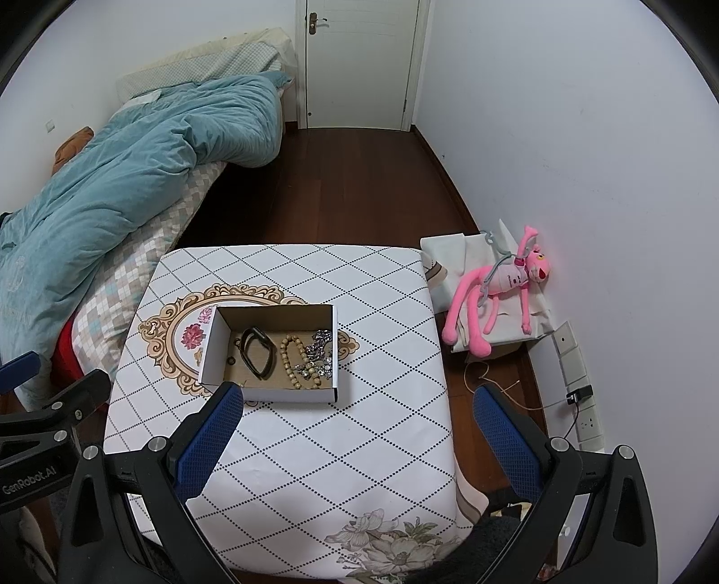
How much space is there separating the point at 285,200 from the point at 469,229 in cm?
94.1

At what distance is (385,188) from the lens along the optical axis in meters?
1.44

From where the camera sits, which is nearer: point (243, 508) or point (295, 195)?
point (243, 508)

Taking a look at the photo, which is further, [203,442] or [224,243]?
[224,243]

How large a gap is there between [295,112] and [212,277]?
6.553 ft

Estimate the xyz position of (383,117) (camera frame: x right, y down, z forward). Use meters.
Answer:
(0.213, -1.534, 1.875)

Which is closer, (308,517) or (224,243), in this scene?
(308,517)

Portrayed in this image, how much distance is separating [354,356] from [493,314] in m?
0.54

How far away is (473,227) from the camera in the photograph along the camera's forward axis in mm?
1195

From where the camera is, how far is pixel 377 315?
45.6 centimetres

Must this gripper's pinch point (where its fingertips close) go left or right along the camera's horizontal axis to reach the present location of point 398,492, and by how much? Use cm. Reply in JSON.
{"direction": "right", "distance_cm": 5.3}

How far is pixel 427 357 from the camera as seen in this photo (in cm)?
41.7

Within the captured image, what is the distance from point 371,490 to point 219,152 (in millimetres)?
986

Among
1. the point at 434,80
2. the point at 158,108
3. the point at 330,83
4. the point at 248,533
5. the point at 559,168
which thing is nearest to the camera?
the point at 248,533

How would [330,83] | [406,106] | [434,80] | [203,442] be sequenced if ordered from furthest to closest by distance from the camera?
[406,106] → [330,83] → [434,80] → [203,442]

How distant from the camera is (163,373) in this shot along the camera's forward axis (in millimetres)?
367

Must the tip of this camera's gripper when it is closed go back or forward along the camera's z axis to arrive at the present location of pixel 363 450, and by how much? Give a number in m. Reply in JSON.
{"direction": "forward", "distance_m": 0.206}

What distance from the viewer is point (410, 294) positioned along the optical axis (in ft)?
1.59

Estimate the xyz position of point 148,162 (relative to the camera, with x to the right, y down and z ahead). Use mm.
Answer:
(-507, -347, 463)

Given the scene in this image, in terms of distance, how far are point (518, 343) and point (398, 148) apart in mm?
1619

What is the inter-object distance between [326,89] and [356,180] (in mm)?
988

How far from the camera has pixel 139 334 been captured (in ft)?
1.30

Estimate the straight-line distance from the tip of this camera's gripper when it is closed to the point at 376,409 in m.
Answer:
0.27

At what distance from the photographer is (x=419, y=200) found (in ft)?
4.59

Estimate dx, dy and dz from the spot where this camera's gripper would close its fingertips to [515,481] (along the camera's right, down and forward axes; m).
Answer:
(0.050, 0.021, -0.063)

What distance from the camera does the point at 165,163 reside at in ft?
1.62

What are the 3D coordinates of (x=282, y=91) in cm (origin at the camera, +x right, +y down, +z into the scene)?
(-48.8, -138.8, 135.4)
